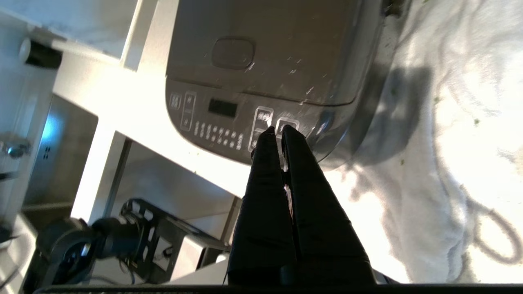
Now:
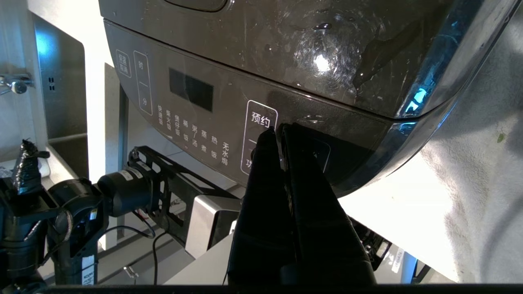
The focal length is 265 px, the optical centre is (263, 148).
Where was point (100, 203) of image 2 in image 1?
[95, 240]
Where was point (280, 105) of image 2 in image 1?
[273, 109]
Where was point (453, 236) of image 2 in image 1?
[389, 238]
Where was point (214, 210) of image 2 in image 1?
[201, 247]
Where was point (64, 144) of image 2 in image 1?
[37, 212]
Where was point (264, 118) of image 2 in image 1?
[264, 116]
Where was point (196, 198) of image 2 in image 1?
[185, 238]
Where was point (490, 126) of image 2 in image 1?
[395, 155]
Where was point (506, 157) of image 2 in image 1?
[408, 172]
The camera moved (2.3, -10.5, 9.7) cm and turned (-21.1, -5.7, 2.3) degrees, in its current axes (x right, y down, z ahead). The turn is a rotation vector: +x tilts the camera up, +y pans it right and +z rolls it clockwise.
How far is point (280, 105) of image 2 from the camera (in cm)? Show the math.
Match in image 1: (273, 109)
Lens distortion: small
Corrected for the turn = (273, 109) rotated by (21.1, 5.7, -2.3) degrees = (299, -4)
Shift in y = -4 - 105 = -109 px
Pixels from centre = -4 - 148 = -152 px
Depth = (focal length * move down - pixels from centre * move ahead) / shift = (265 * (-10.5) - (-152) * 9.7) / (-109) = (-2782.5 - (-1474.4)) / (-109) = -1308.1 / (-109) = 12.0 cm
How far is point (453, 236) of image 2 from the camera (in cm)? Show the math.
Match in image 1: (389, 238)
Lens distortion: small
Corrected for the turn = (389, 238) rotated by (21.1, 5.7, -2.3) degrees = (417, 134)
Shift in y = 134 - 236 = -102 px
Pixels from centre = 134 - 148 = -14 px
Depth = (focal length * move down - pixels from centre * move ahead) / shift = (265 * (-10.5) - (-14) * 9.7) / (-102) = (-2782.5 - (-135.8)) / (-102) = -2646.7 / (-102) = 25.9 cm
